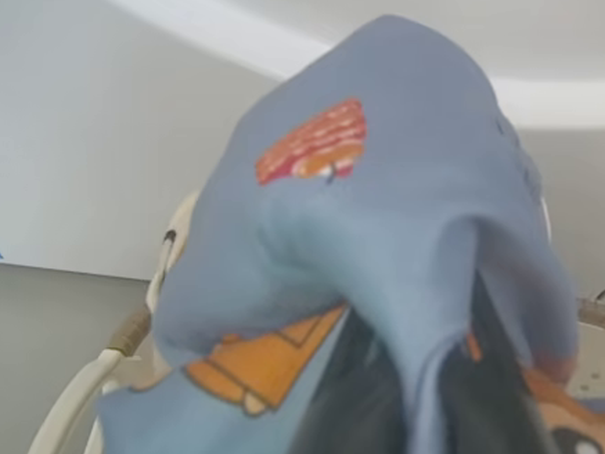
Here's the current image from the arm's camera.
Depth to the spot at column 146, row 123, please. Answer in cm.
Approx. 30.4 cm
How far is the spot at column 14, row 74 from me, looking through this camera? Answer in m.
Approx. 0.286 m
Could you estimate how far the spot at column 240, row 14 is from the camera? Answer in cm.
Approx. 25.8 cm
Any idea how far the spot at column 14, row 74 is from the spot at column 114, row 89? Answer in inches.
Approx. 1.4 in
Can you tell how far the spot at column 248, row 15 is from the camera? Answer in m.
Approx. 0.259 m
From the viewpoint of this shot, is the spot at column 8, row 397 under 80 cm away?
Yes
